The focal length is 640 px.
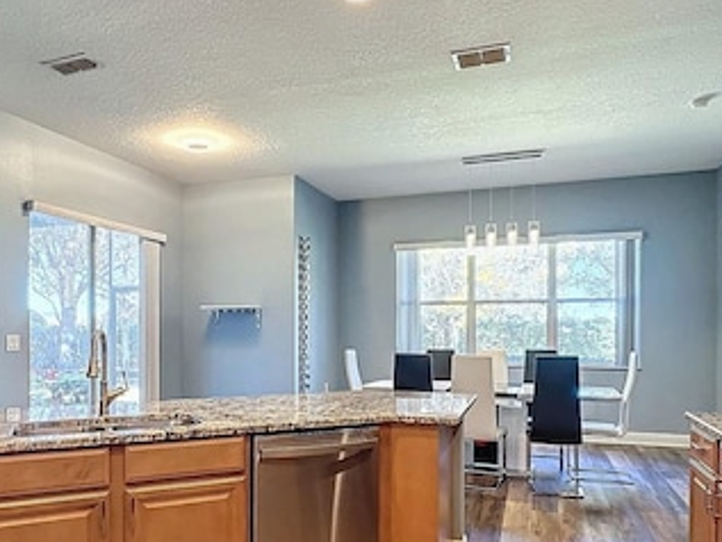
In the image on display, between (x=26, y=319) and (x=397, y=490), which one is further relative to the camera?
(x=26, y=319)

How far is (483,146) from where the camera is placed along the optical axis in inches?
227

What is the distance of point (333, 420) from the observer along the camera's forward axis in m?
2.72

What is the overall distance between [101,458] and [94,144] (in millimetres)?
3703

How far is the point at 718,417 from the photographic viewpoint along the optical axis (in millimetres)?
2836

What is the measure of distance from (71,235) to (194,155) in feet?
4.35

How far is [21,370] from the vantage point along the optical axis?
13.6 ft

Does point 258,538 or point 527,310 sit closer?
point 258,538

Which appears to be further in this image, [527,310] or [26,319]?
[527,310]

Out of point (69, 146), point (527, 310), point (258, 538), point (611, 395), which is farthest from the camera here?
point (527, 310)

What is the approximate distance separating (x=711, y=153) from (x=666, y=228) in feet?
3.23

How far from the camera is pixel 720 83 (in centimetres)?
441

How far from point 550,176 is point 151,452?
5.61m

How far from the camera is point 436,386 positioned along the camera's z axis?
601 centimetres

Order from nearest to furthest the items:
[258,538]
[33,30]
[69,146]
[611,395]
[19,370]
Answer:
[258,538], [33,30], [19,370], [69,146], [611,395]

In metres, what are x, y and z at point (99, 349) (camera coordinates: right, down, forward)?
(-1.16, 0.35, 2.70)

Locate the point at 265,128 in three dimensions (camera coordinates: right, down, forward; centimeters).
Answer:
(-78, -110, 513)

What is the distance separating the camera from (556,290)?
738 cm

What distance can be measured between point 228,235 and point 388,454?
426 cm

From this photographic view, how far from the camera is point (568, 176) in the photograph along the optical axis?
6958mm

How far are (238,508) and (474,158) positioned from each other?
4.43 m

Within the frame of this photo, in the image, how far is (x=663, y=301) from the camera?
6.95m

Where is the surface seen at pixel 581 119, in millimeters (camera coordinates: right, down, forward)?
(1647, -1118, 5089)
